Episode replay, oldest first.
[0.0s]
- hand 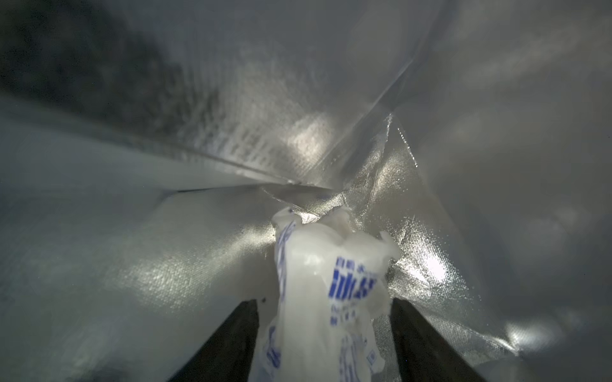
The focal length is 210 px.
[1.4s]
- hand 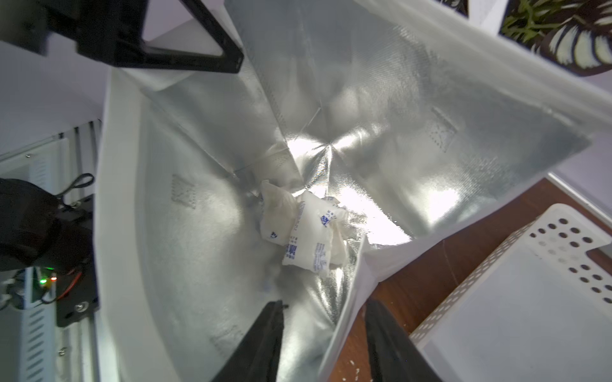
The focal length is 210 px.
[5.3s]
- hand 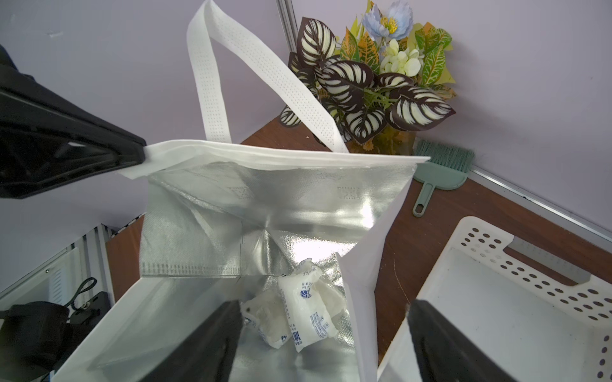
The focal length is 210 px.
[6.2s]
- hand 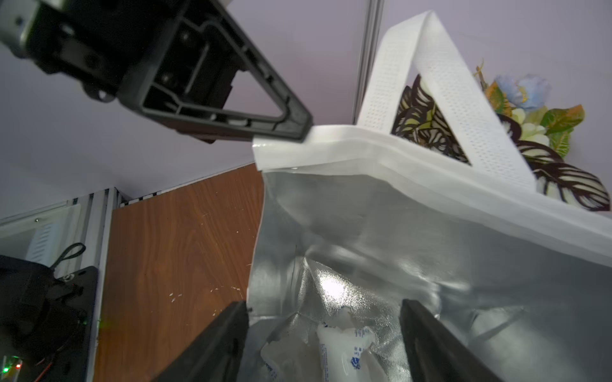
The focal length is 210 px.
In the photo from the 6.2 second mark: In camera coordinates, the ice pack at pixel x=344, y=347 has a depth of 10.2 inches.
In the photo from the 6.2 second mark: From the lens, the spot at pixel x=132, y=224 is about 18.1 inches away.
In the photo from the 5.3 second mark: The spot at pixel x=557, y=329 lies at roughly 11.7 inches from the camera.
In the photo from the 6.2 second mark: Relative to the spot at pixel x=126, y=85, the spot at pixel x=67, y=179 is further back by 13.7 inches.
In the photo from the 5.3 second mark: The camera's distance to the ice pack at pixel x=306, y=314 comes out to 12.0 inches.
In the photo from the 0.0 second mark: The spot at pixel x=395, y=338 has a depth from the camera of 3.6 inches.
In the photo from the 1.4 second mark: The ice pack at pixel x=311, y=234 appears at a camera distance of 12.4 inches.
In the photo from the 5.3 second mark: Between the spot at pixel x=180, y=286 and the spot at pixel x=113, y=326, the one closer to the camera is the spot at pixel x=113, y=326.
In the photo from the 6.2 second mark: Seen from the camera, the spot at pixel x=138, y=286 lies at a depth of 14.8 inches.
